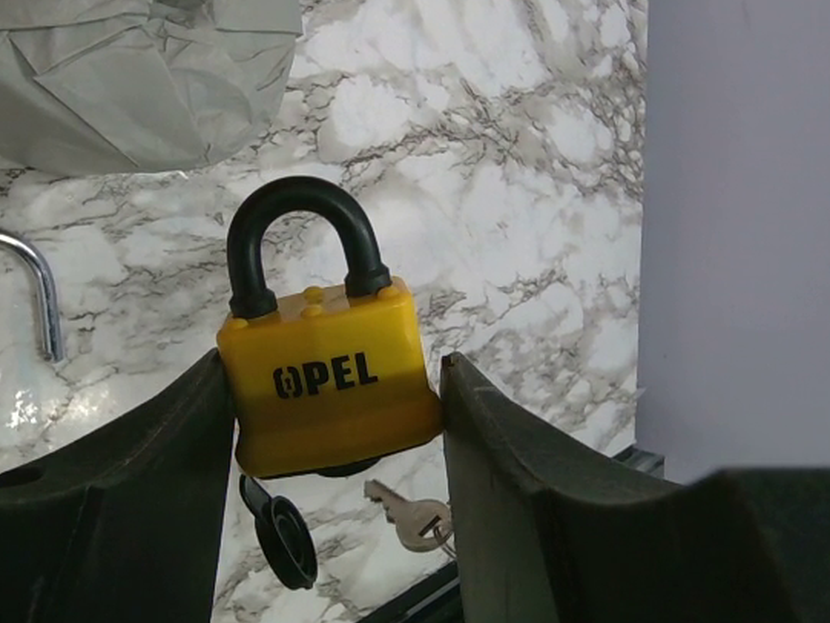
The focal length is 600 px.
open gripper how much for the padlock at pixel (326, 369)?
around 4.2 cm

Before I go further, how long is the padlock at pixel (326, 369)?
around 6.3 cm

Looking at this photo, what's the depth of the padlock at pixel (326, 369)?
around 12.8 cm

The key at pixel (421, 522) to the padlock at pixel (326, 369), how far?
around 8.7 cm

